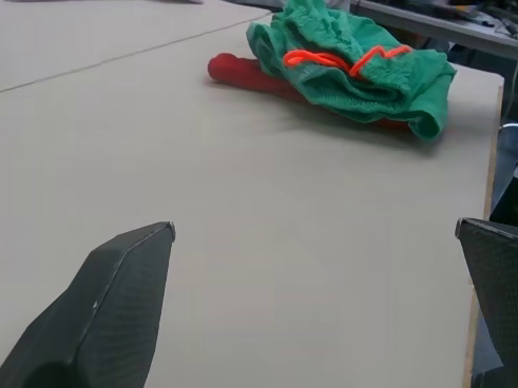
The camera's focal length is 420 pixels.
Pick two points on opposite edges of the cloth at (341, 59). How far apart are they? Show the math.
Physical span ≈ 18.7 cm
Endpoints: (271, 23), (446, 114)
Span in the image = √((446 - 271)² + (114 - 23)²) = 197 px
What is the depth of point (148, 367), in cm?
7.9
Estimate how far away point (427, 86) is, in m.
0.387
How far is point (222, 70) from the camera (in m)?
0.422
